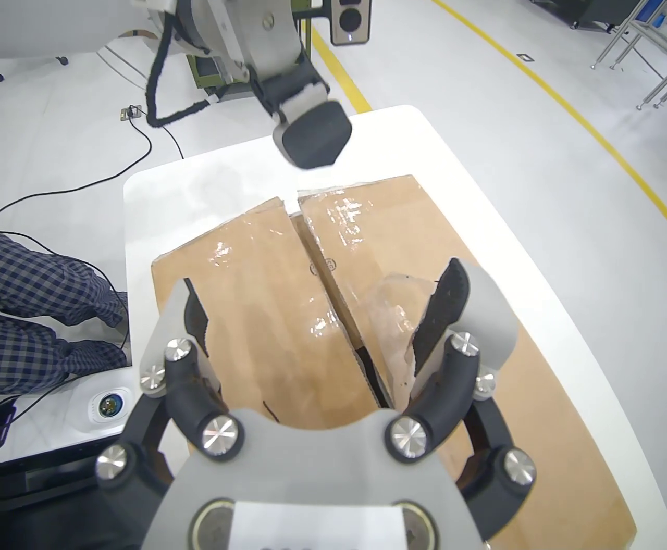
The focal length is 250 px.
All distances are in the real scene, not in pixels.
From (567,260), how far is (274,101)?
1.507m

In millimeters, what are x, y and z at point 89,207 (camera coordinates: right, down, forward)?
(-1028, -251, 1056)

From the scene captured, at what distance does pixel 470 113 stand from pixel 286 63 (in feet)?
5.968

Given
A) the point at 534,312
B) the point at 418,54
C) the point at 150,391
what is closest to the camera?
the point at 150,391

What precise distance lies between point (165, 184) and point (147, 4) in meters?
0.308

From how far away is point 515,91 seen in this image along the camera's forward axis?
1.597 metres

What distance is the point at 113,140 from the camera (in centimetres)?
122.3

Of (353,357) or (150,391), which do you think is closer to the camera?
(150,391)

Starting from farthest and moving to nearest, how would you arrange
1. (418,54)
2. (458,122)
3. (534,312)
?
(418,54)
(458,122)
(534,312)

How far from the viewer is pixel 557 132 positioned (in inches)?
56.62

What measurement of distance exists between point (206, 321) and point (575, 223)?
5.686ft

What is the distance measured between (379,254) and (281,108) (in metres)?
0.124

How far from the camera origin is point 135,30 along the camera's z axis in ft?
0.623

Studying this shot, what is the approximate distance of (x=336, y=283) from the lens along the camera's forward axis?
178 millimetres

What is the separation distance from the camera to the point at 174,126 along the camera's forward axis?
128.0 centimetres

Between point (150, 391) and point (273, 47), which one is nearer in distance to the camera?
point (150, 391)

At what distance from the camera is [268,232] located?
0.201 metres

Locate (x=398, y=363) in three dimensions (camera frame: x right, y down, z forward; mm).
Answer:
(48, 63, 154)

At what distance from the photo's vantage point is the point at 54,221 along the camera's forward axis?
40.22 inches

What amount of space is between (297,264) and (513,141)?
1.825m

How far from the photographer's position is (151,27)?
0.605ft

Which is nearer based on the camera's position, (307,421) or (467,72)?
(307,421)

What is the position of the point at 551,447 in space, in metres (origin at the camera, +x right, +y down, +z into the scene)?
(0.146, 0.116, 0.138)
